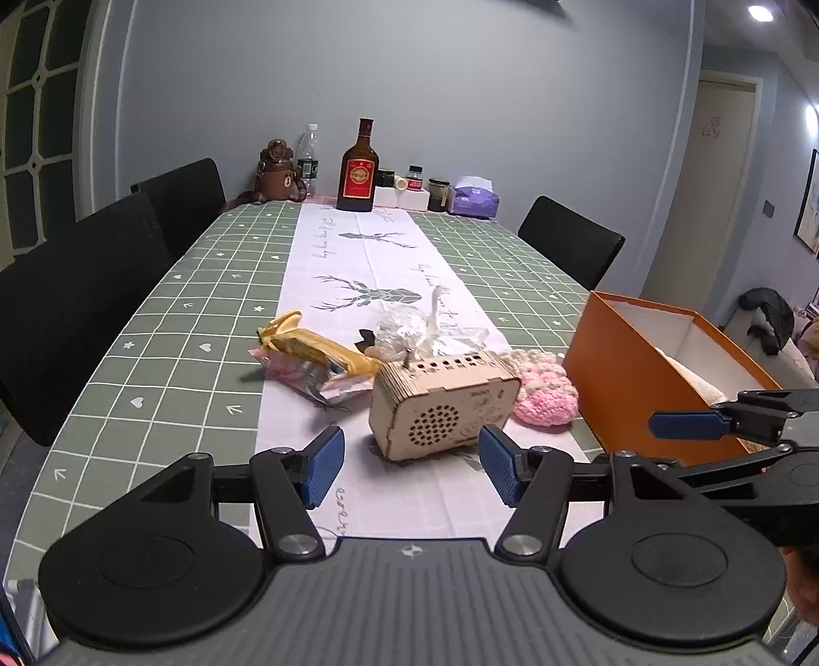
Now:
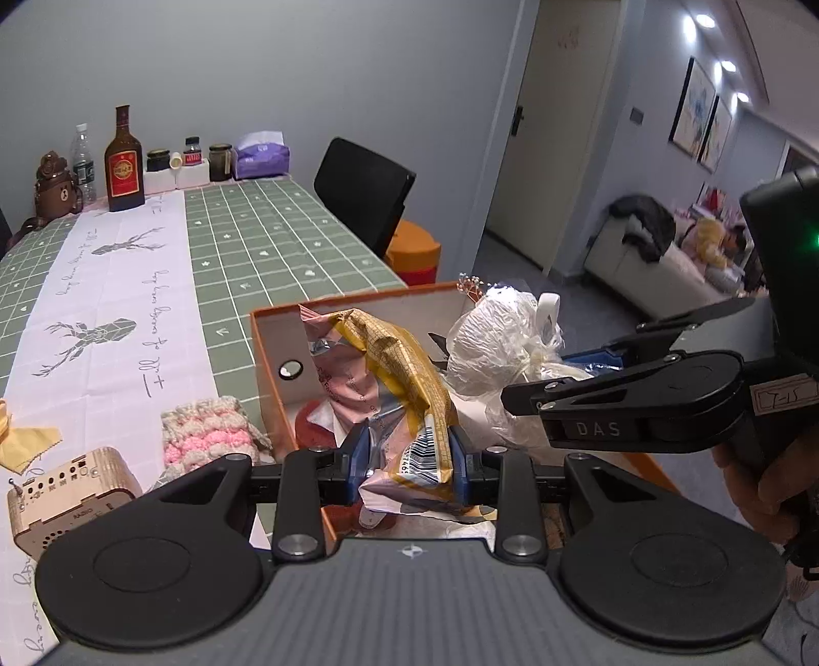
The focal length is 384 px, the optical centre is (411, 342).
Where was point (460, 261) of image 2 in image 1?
hidden
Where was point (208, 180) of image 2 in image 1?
[426, 207]
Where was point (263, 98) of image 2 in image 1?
[478, 147]
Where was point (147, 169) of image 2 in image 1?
[372, 183]
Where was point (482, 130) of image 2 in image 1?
[646, 210]
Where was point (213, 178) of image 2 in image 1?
[430, 207]
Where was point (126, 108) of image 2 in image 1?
[369, 121]
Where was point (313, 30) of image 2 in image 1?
[523, 96]
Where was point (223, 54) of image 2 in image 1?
[449, 99]
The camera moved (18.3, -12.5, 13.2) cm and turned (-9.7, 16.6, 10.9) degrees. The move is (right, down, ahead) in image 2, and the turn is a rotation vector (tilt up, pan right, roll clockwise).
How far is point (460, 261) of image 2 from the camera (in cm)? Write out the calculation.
In image 1: hidden, so can't triangulate
Depth ≈ 168.7 cm
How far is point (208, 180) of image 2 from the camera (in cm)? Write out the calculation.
In image 1: (426, 207)
Lens distortion: too large to triangulate
Depth ≈ 83.5 cm
